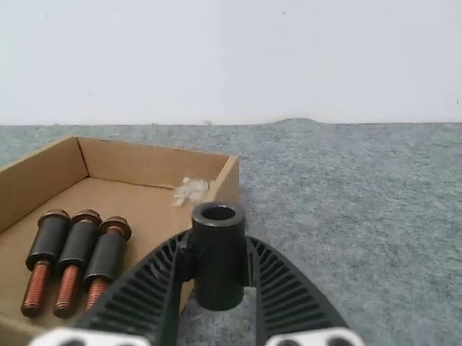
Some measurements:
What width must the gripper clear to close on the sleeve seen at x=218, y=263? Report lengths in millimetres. 17 mm
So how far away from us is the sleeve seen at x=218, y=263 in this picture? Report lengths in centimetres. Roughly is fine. 11 cm
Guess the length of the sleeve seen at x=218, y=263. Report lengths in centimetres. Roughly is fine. 4 cm
